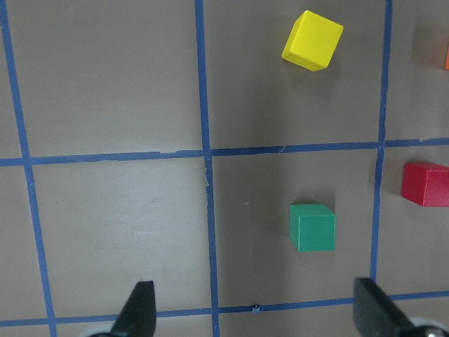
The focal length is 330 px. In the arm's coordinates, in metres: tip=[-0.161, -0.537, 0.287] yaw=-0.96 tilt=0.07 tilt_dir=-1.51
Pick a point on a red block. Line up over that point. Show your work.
Red block: at (426, 180)
Where the gripper would land: (224, 180)
Gap right in the image ≈ 0.256 m
Gap up in the image ≈ 0.001 m
Image right, in the arm's axes = (cos(yaw), sin(yaw)) = (cos(-0.96), sin(-0.96)) = (0.574, -0.819)
Image up, in the arm's axes = (-sin(yaw), cos(yaw)) = (0.819, 0.574)
Move = gap right * image right + gap up * image up = 0.256 * (0.574, -0.819) + 0.001 * (0.819, 0.574) = (0.148, -0.209) m
Goal = tip + move = (-0.161, -0.537) + (0.148, -0.209) = (-0.013, -0.746) m
Length of the move = sqrt(0.148^2 + (-0.209)^2) = 0.256 m
Lined up before the move (within 0.02 m)? 0.256 >= 0.02, so no
